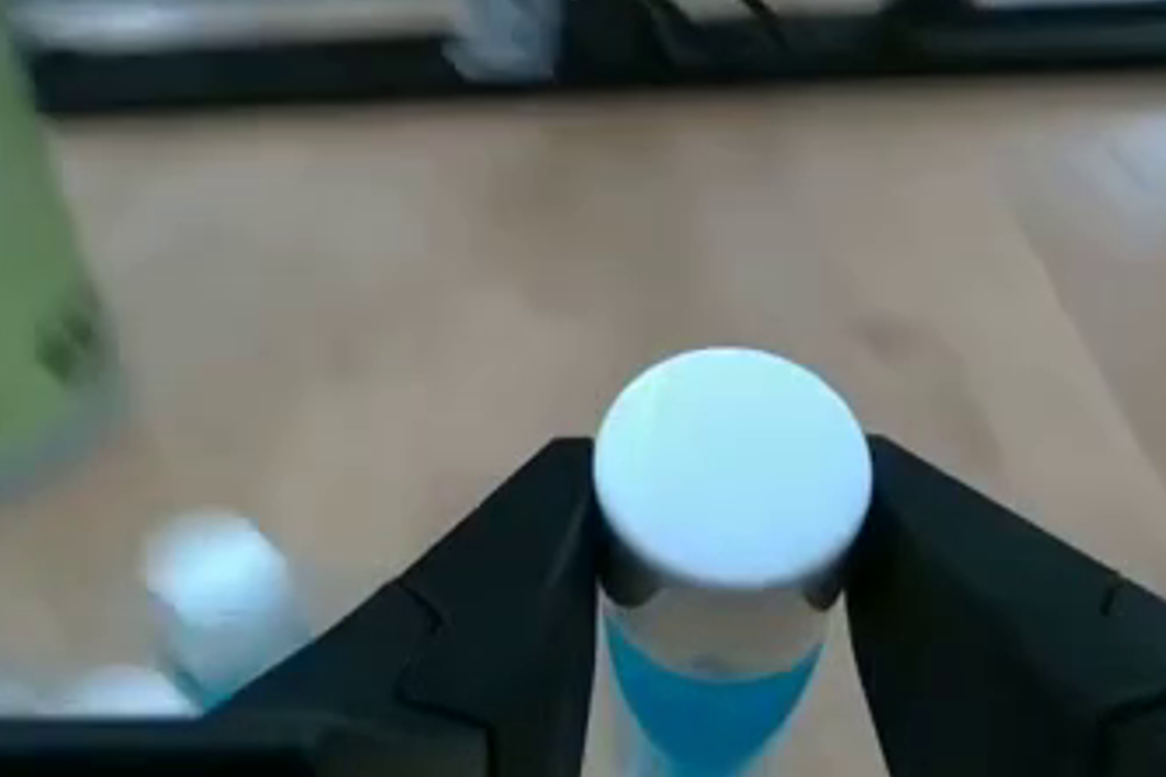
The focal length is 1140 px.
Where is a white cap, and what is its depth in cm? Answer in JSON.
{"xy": [218, 575], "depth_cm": 21.2}
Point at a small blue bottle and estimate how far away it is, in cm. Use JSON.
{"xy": [730, 442], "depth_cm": 9.4}
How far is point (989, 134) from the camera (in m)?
0.538
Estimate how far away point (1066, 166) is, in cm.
50.9
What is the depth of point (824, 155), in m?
0.527
